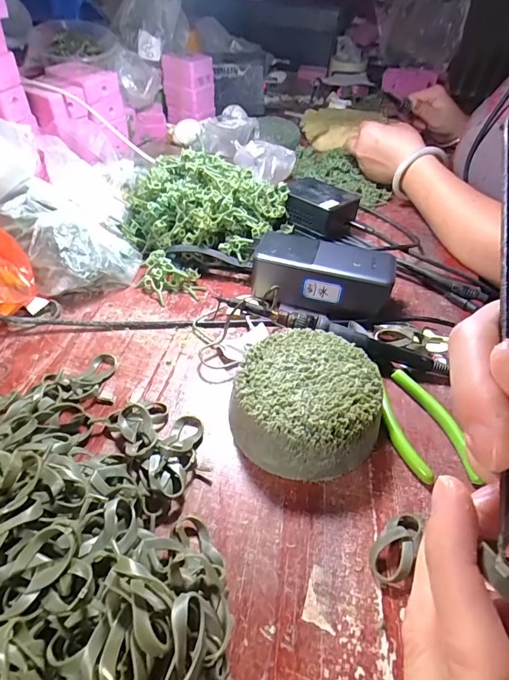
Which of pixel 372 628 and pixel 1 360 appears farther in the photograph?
pixel 1 360

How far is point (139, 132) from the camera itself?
67.4cm

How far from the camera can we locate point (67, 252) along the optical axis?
1.240ft

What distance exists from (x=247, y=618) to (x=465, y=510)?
168mm

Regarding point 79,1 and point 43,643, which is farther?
point 79,1

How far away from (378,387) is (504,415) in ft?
0.60

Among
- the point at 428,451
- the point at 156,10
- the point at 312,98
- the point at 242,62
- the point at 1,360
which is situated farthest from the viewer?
the point at 312,98

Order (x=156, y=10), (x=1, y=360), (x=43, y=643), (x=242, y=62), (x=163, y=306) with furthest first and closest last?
(x=242, y=62)
(x=156, y=10)
(x=163, y=306)
(x=1, y=360)
(x=43, y=643)

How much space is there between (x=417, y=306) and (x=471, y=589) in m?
0.35

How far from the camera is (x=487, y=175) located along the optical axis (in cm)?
49.1

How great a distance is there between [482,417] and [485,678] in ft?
0.19

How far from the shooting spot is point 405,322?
1.241 feet

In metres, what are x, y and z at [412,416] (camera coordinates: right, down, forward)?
(0.123, 0.059, 0.323)

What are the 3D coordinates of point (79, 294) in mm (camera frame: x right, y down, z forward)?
(-171, -44, 403)

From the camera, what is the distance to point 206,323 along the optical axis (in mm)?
386

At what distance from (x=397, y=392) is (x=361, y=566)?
0.465 ft

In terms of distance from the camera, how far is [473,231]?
0.46 metres

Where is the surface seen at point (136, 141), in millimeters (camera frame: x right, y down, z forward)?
(-192, -321, 673)

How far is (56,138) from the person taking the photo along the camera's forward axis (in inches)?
18.69

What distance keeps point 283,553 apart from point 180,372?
16.1 centimetres

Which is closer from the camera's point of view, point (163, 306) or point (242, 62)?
point (163, 306)

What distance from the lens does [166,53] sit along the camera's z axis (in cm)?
66.6

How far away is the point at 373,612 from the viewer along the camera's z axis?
227mm
